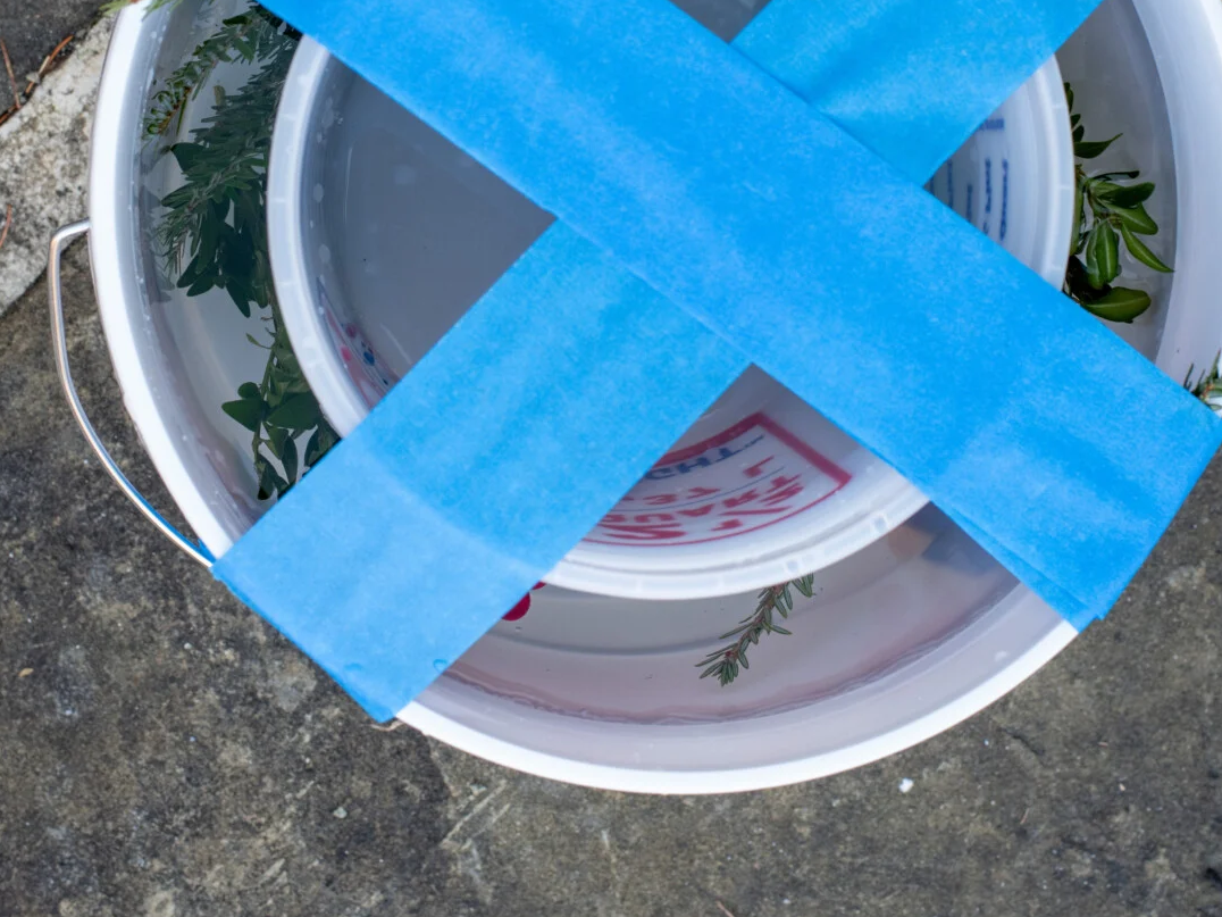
Range to point 84,489? Tell me briefly.

Along the camera's viewing axis, point 84,489 is 0.572 meters out.

Tell me the distance from the camera to the blue painter's tape seen at 672,223. Answer in a sentence.

The scene depth at the blue painter's tape seen at 672,223 is 0.317 meters.

Which is the far one, the evergreen sprig seen at 235,227 or point 1107,827? Answer in a sentence.

Of the evergreen sprig seen at 235,227 and point 1107,827, the one sitting further away is point 1107,827.

Is the metal bucket handle less than 0.3 meters away from where the picture was taken?

No.

Camera-wise, the smaller white container or point 1019,766, which is closer? Answer in a sentence.

From the camera's viewpoint, the closer of the smaller white container and point 1019,766 is the smaller white container.

How far does the camera sit from point 610,326? Tell me briefly.

The scene depth at point 610,326 is 0.321 meters.

distance from the evergreen sprig seen at 235,227 to the smaller white container seen at 465,225? Answer in a sentence.

The distance of the evergreen sprig seen at 235,227 from the smaller white container seen at 465,225 is about 0.050 meters.

If you stretched a string from the metal bucket handle seen at 76,401 straight to the blue painter's tape seen at 672,223, how long would it be? Answer in a sentence.

Taking depth into account, the metal bucket handle seen at 76,401 and the blue painter's tape seen at 672,223 are 0.193 meters apart.

